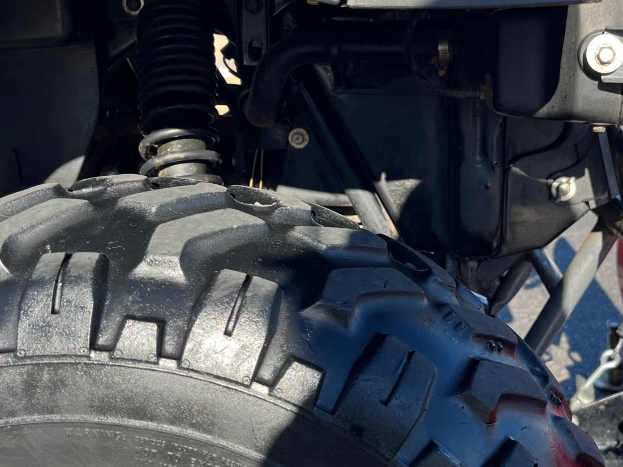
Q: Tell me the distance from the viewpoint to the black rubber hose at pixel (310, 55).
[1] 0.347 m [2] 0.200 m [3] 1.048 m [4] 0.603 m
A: 4
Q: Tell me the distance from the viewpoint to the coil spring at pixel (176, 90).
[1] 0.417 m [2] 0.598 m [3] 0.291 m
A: 2
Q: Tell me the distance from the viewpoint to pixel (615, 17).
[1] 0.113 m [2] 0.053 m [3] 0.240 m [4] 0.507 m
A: 4
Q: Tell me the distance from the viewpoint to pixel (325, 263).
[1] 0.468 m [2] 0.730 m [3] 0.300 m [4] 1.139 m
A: 1
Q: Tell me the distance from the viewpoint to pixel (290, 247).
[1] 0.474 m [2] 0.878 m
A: 1
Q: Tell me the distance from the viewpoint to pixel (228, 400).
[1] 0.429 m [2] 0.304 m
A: 1
